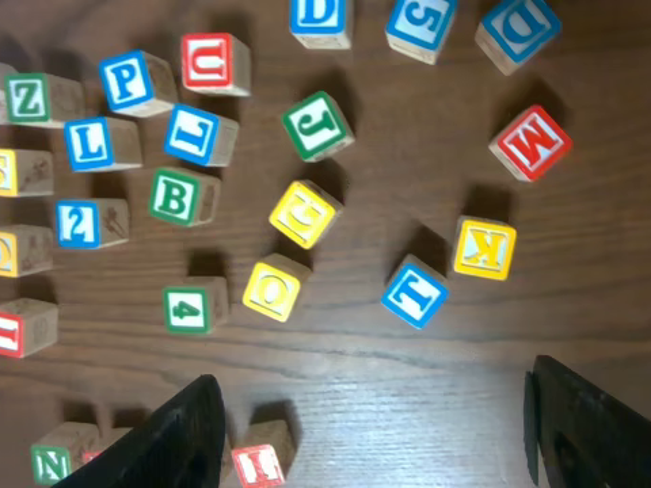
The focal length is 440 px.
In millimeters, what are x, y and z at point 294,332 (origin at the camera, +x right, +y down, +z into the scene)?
(-20, 61, 306)

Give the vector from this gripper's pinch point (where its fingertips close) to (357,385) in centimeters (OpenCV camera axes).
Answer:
(1.4, 6.3, 20.8)

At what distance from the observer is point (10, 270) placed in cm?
31.1

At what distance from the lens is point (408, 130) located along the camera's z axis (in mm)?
269

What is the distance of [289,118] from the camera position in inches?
10.00

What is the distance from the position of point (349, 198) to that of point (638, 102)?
17.9cm

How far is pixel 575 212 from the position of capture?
25.5 cm

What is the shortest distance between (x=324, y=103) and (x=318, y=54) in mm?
46

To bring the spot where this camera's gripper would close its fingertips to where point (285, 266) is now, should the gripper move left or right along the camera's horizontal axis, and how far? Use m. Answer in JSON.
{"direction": "left", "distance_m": 0.032}

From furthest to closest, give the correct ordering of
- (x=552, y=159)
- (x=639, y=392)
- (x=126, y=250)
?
(x=126, y=250)
(x=639, y=392)
(x=552, y=159)

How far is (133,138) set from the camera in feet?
0.993

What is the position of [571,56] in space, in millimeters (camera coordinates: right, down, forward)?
(143, -109, 242)

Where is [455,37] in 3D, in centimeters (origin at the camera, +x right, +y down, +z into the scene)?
(7.7, -12.3, 25.5)

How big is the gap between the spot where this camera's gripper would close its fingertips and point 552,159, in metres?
0.191

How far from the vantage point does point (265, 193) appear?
295mm

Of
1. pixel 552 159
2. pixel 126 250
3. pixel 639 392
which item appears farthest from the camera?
pixel 126 250

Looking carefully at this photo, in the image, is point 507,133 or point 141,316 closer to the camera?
point 507,133

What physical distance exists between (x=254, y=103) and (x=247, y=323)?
0.148 meters

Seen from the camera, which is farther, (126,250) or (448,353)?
(126,250)

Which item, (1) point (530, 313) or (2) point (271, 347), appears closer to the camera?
(1) point (530, 313)

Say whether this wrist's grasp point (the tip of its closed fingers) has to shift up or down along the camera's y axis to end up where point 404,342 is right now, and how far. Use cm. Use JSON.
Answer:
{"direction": "down", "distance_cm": 3.1}

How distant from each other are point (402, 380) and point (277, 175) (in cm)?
16.0

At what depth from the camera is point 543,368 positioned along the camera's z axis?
83 mm

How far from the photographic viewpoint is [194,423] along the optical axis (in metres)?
0.082

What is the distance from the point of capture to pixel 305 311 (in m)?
0.302

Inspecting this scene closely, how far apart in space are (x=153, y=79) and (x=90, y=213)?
3.70 inches

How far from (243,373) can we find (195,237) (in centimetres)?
10.2
